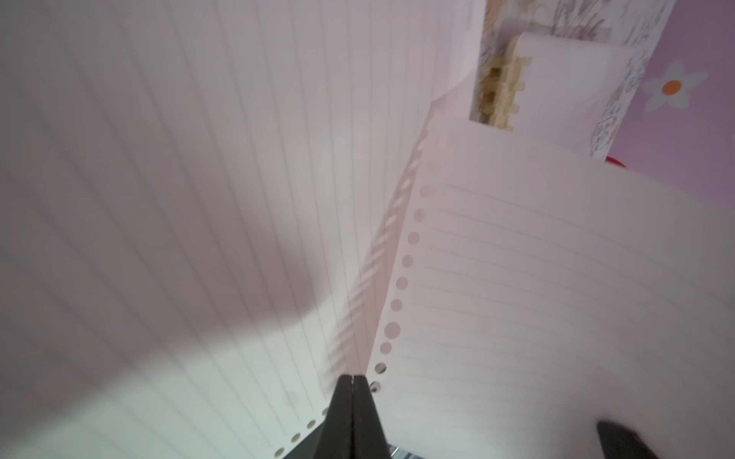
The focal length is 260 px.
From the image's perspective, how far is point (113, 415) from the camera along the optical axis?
0.251 feet

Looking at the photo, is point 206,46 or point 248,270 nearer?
point 206,46

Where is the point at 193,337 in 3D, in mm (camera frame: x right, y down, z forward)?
(-53, 30, 83)

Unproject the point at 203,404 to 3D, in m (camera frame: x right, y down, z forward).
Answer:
(-0.058, 0.059, 0.097)

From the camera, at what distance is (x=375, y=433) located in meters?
0.066

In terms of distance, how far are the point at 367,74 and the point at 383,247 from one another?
6.9cm

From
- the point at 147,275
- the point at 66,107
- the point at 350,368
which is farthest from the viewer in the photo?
the point at 350,368

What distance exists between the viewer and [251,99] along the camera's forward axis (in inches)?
2.53

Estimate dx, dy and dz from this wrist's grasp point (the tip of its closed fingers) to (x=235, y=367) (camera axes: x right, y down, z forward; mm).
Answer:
(-48, -4, 4)

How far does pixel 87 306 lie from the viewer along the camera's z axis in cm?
6.1

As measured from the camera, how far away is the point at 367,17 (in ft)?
0.243

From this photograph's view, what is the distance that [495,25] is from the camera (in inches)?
4.55

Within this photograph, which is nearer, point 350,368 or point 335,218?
point 335,218

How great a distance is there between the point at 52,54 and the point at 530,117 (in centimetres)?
20.4

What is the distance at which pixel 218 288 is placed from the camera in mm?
81

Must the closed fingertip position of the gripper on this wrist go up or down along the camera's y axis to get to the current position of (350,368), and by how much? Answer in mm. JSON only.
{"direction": "down", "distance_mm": 24}

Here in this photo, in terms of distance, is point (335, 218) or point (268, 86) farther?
point (335, 218)

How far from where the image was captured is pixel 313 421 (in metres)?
0.155

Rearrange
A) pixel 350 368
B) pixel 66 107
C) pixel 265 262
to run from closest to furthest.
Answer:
pixel 66 107, pixel 265 262, pixel 350 368

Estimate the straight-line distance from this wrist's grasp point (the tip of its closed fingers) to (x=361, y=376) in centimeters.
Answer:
0.7

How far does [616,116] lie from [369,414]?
47.2 cm

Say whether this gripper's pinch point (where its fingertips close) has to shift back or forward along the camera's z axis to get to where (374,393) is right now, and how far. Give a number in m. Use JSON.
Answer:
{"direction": "forward", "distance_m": 0.059}

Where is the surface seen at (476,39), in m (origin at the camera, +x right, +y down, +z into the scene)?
(0.051, -0.080, 0.110)

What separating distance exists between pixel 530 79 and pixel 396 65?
10.6 centimetres

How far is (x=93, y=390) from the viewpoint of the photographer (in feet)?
0.230

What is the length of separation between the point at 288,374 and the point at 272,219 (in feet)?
0.254

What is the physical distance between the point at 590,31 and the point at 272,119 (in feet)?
0.816
